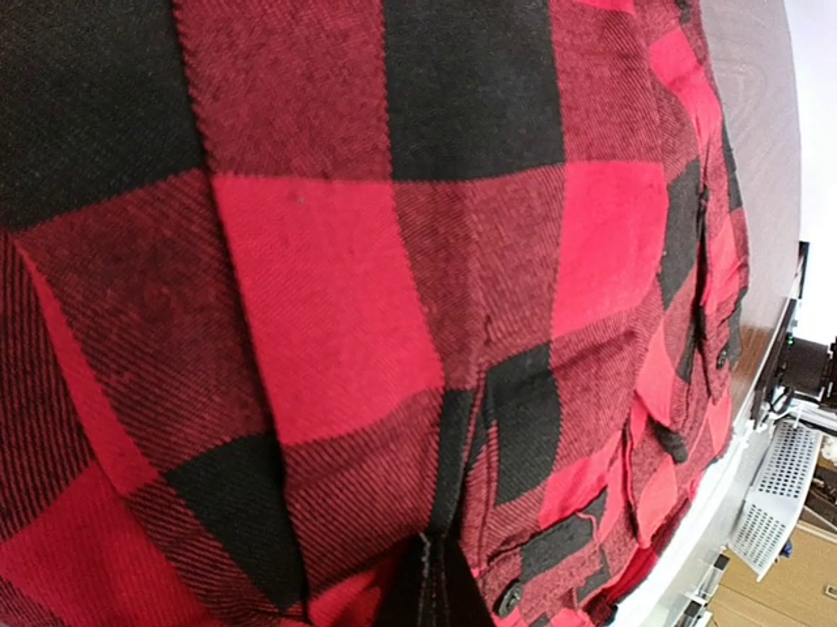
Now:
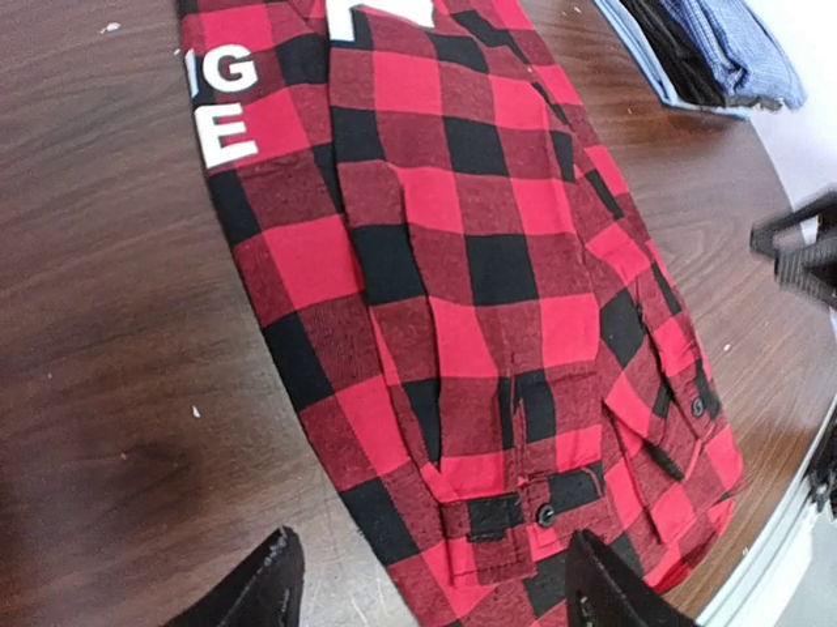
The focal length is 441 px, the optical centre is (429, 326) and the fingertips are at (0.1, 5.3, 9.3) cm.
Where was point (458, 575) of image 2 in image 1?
out of view
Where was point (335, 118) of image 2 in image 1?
out of view
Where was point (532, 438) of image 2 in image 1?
[506, 496]
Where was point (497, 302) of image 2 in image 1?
[466, 172]
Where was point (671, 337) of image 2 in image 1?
[724, 250]
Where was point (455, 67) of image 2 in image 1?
out of view
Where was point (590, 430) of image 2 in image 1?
[606, 448]
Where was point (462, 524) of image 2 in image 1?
out of view
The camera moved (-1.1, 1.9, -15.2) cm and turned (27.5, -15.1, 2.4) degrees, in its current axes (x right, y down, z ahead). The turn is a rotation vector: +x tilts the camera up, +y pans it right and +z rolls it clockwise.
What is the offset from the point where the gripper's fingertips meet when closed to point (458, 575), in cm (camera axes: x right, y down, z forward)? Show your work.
Same point in image 1: out of view, so can't triangulate
Depth ≈ 17.4 cm
Right of the camera ≈ 1.3 cm
Down from the camera ≈ 11.1 cm
From the fingertips = (right, down, depth) − fingertips = (1.3, 11.1, 17.4) − (0.1, 5.3, 9.3) = (1.2, 5.8, 8.1) cm
Would closing now pinch that exact spot? no
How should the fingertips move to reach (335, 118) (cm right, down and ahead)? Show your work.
Same point in image 1: out of view, so can't triangulate
Depth ≈ 20.5 cm
Right of the camera ≈ -4.8 cm
Down from the camera ≈ -10.7 cm
From the fingertips = (right, down, depth) − fingertips = (-4.8, -10.7, 20.5) − (0.1, 5.3, 9.3) = (-4.9, -16.0, 11.2) cm
Would closing now pinch that exact spot? no
